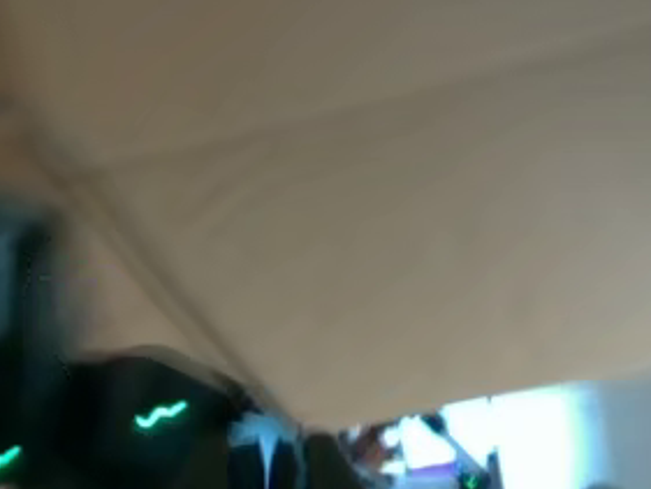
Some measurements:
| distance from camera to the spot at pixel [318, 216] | 0.886 m |
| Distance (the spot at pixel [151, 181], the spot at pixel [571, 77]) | 0.482 m |
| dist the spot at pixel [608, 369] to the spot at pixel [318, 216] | 0.396 m |
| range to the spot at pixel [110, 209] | 0.896 m |
